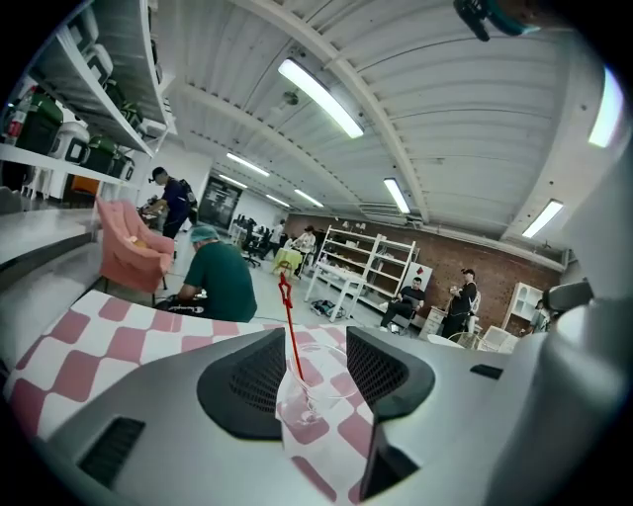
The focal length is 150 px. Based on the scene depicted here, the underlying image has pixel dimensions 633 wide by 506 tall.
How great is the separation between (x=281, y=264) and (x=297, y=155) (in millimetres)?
2583

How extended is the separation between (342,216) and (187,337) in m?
5.673

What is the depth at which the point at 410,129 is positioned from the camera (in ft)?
4.675

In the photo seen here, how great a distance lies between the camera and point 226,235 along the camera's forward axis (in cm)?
505.9

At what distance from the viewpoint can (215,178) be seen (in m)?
4.369

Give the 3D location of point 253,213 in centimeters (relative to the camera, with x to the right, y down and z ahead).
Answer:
(-226.9, -148.7, 516.6)

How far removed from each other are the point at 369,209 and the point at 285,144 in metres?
3.019

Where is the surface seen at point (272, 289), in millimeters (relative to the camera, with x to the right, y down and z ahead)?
(-863, 703, 2899)

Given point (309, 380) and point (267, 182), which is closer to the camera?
point (309, 380)

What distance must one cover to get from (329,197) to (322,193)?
1.022 feet

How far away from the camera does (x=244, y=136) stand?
9.482ft

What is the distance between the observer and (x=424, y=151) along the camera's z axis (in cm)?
165.2

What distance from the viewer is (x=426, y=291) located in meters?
3.290

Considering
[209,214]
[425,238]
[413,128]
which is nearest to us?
[413,128]

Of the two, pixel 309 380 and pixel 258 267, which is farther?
pixel 258 267

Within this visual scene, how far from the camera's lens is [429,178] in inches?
83.65

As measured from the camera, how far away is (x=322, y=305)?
101.40 inches

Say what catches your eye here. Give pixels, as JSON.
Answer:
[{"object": "cup", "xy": [312, 393]}, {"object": "stick", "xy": [290, 332]}]
